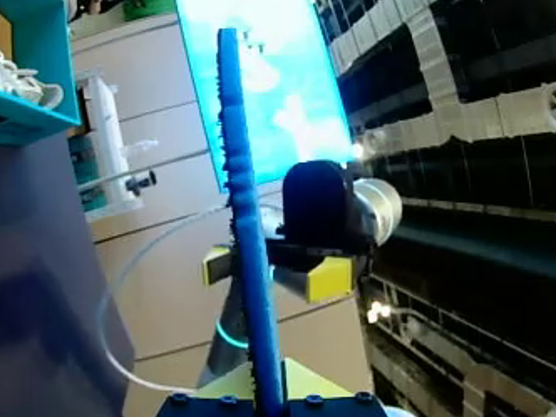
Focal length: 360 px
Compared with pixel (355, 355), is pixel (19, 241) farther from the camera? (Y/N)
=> N.
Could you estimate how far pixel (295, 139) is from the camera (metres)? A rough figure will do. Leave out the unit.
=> 1.6
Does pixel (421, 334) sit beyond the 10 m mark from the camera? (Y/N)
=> N.
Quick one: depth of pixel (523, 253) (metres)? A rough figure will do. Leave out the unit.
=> 4.4
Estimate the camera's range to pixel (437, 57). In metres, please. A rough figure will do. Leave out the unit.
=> 4.9
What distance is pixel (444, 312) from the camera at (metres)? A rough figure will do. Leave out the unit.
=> 6.0
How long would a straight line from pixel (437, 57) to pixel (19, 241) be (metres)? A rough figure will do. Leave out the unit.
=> 5.9
